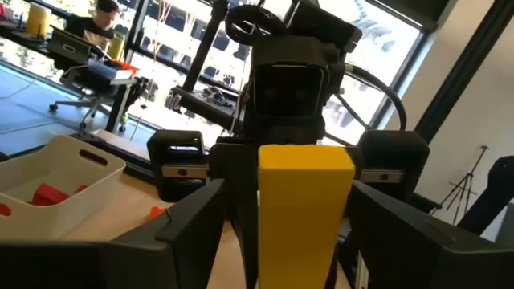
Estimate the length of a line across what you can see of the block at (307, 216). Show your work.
Actual span: about 3.2 cm
Edge pixels: (259, 216), (342, 216)
Apparent span = 342 - 259 = 83 px
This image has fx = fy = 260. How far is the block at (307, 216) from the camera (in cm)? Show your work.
Distance = focal length * actual span / apparent span = 260 * 3.2 / 83 = 10.0 cm
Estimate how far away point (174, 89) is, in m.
1.109
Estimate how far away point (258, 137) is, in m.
0.196
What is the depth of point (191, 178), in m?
0.195
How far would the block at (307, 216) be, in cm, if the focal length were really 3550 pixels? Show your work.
Distance = focal length * actual span / apparent span = 3550 * 3.2 / 83 = 136.9 cm
